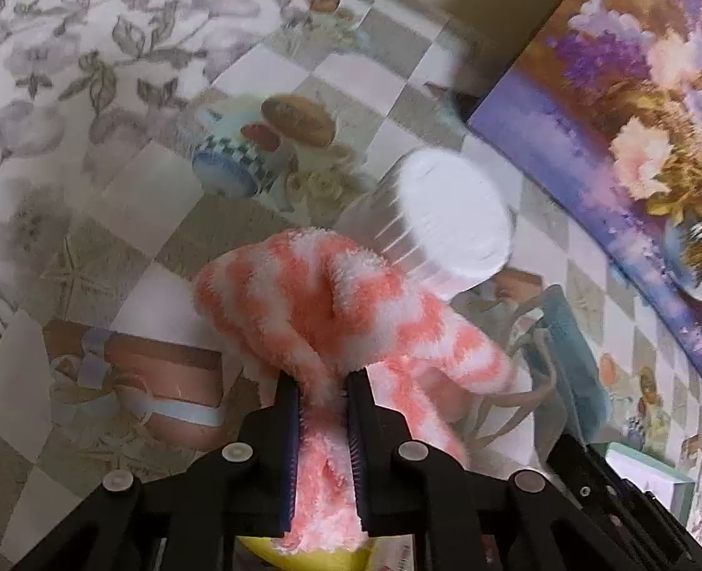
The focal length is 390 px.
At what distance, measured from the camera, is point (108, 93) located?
19.2 centimetres

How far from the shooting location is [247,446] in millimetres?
77

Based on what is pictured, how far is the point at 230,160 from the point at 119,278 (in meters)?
0.094

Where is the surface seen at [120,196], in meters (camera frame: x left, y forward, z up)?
(0.125, 0.177, 0.049)

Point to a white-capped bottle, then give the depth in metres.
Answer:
(451, 229), 0.119 metres

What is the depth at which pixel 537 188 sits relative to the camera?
0.321 meters

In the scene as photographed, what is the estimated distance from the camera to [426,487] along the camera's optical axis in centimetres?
6.7

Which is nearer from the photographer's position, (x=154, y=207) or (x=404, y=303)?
(x=404, y=303)

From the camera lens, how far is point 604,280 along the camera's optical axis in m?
0.326

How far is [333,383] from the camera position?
11.3 cm

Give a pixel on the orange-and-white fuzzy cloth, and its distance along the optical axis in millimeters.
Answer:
(320, 307), 116 millimeters

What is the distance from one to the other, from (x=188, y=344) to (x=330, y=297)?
0.307ft

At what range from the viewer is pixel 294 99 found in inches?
9.63

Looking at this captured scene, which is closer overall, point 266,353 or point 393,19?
point 266,353

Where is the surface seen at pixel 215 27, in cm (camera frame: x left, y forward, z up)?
(10.5, 24.3, 20.8)

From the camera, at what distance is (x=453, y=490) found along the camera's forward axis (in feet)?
0.216

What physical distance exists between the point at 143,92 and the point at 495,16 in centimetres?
34.4

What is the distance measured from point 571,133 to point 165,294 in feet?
1.101
